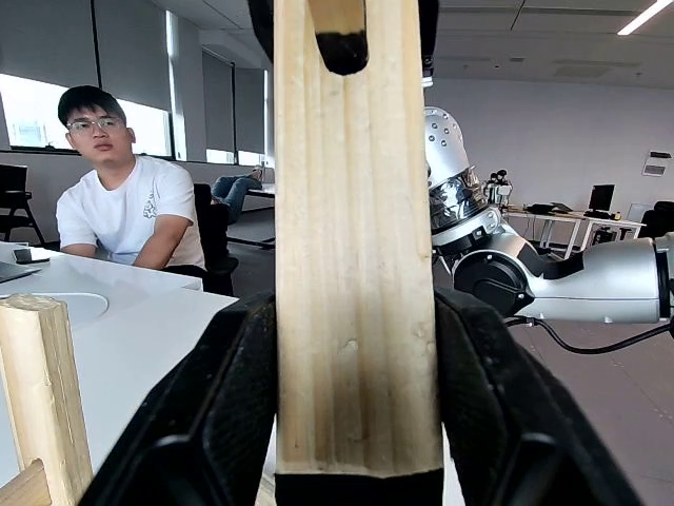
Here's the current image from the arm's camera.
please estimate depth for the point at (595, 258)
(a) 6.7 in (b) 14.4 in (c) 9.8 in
c
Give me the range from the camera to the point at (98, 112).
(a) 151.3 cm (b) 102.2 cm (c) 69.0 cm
b
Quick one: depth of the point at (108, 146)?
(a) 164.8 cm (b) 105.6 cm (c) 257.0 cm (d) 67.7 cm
b
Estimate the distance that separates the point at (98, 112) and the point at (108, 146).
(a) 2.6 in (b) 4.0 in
b
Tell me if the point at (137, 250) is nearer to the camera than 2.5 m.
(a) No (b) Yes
b
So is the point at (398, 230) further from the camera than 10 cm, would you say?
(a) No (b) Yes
a
